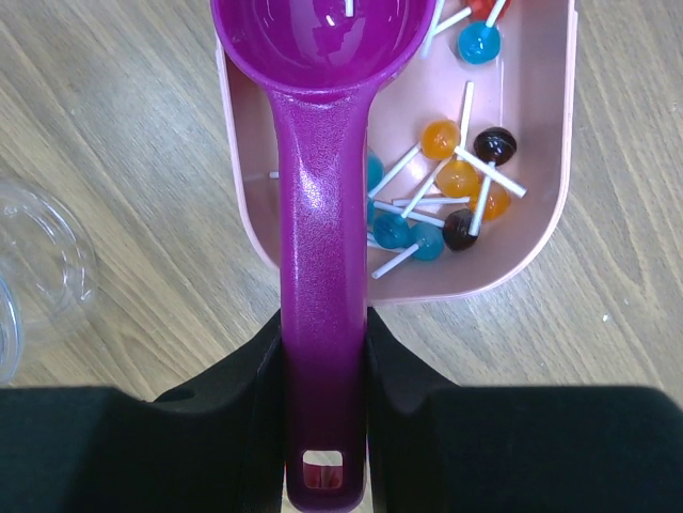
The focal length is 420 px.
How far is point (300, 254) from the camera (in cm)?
10.7
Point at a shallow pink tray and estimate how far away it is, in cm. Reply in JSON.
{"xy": [525, 91], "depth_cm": 14.7}
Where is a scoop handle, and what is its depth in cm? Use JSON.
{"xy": [321, 130], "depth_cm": 10.3}
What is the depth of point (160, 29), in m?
0.156
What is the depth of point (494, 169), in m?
0.153
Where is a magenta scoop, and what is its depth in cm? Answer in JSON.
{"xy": [321, 63], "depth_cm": 12.5}
